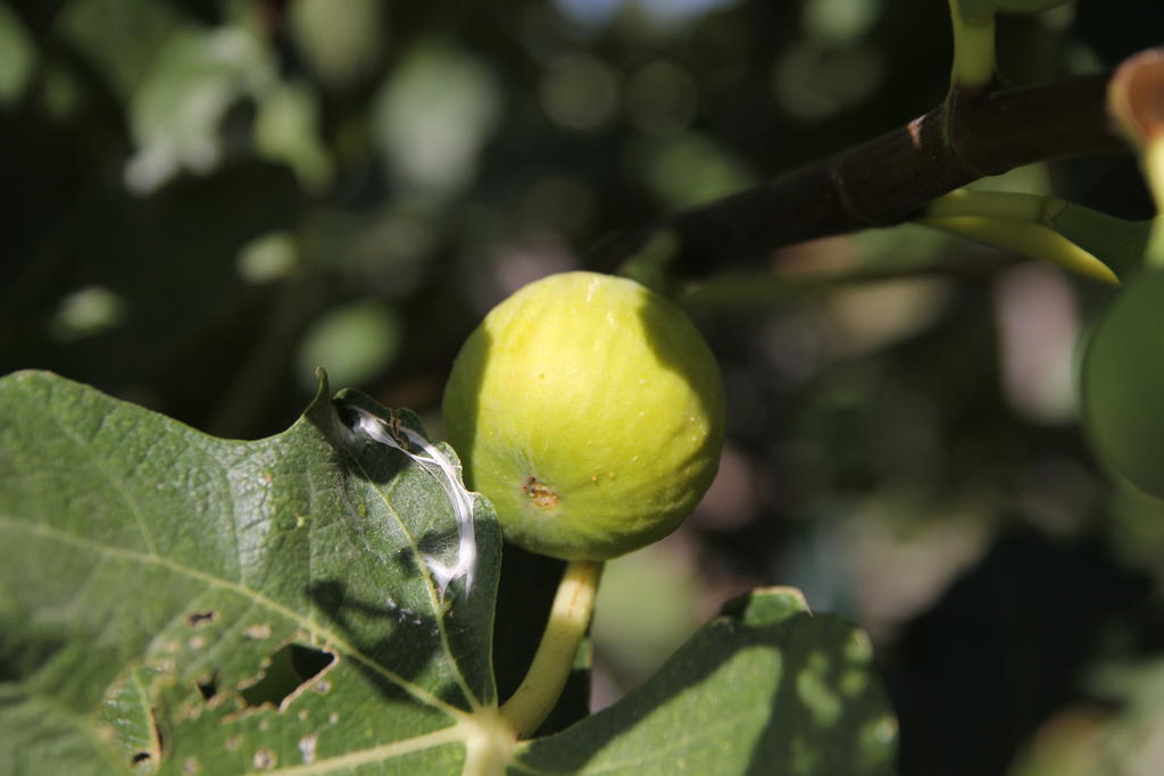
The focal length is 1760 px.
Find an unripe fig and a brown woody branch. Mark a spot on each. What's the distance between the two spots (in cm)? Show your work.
Unripe fig: pixel (585, 415), depth ≈ 23.3 cm
Brown woody branch: pixel (890, 173), depth ≈ 24.0 cm
Offset in the image plane ≈ 5.3 cm
Depth offset = 24.0 − 23.3 = 0.7 cm
Straight-line distance = √(offset in the image plane² + depth offset²) = √(5.3² + 0.7²) = 5.3 cm
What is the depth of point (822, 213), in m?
0.258
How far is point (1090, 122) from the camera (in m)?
0.206
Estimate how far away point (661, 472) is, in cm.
23.6
